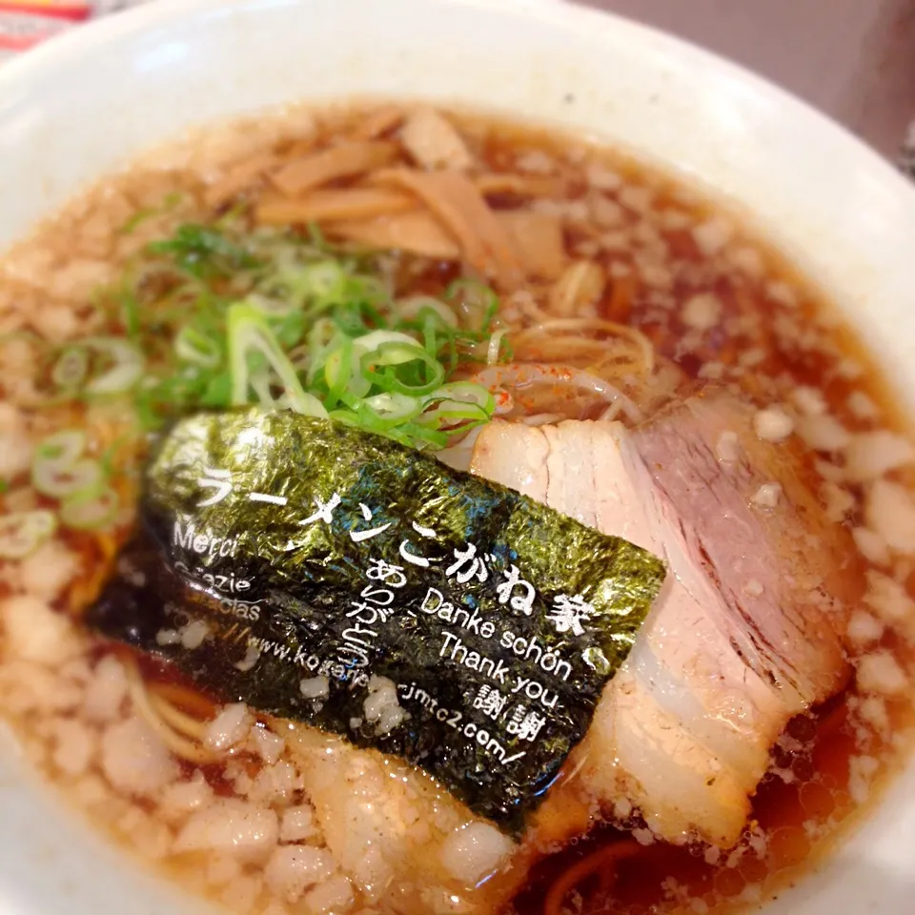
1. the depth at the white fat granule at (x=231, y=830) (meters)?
Approximately 0.192m.
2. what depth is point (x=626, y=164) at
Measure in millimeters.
Approximately 267mm.
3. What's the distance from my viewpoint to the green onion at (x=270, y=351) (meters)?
Approximately 0.221m.
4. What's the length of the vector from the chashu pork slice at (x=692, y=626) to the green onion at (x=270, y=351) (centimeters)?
Approximately 9.0cm.
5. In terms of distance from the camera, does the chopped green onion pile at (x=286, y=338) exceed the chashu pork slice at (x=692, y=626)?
Yes.
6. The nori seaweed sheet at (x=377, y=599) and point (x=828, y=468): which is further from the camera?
Point (x=828, y=468).
